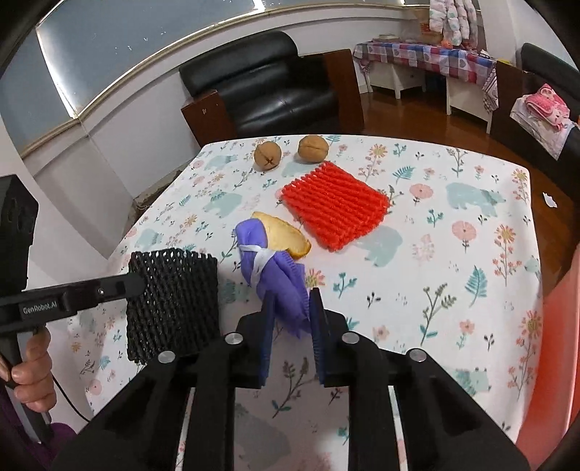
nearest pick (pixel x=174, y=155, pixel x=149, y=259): pixel x=149, y=259
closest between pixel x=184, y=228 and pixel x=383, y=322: pixel x=383, y=322
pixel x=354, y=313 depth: 5.4 in
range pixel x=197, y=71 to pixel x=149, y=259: 58.7 in
